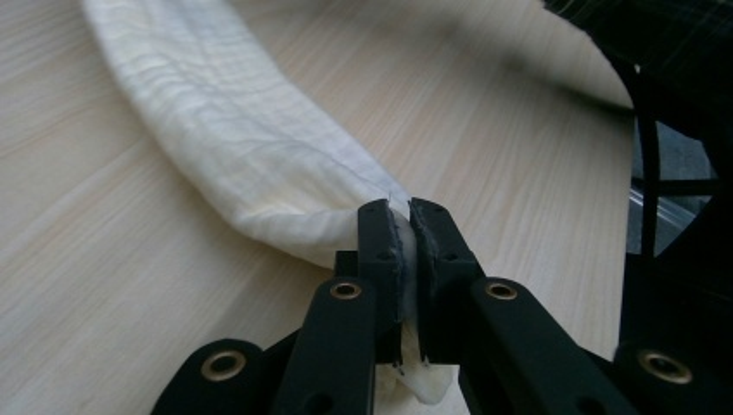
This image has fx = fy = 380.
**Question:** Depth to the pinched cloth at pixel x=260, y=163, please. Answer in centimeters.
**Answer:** Approx. 15.9 cm.

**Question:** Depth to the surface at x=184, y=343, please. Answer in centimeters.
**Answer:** Approx. 12.9 cm.

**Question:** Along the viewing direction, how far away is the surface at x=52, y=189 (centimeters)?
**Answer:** Approx. 14.3 cm.

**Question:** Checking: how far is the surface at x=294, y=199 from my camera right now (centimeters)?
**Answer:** Approx. 15.7 cm.

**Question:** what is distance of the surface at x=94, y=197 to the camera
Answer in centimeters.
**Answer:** Approx. 14.6 cm.

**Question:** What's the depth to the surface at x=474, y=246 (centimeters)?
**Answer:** Approx. 18.1 cm.

